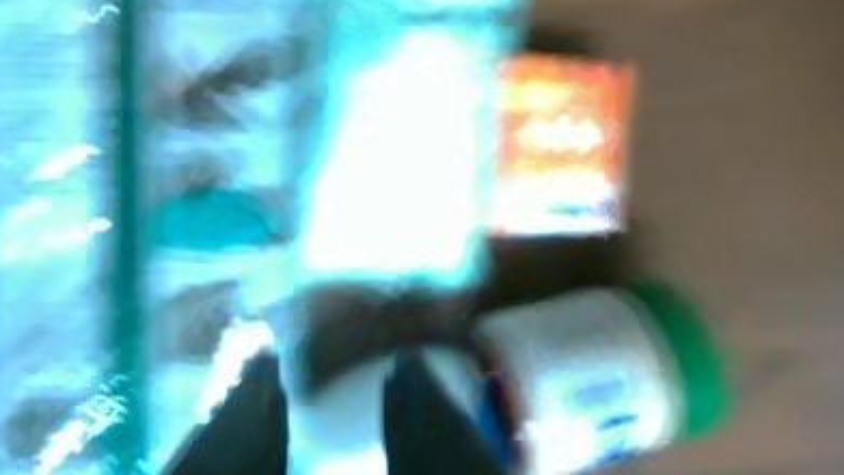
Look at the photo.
the red packet at x=566, y=93 fingertip range = 22.4 cm
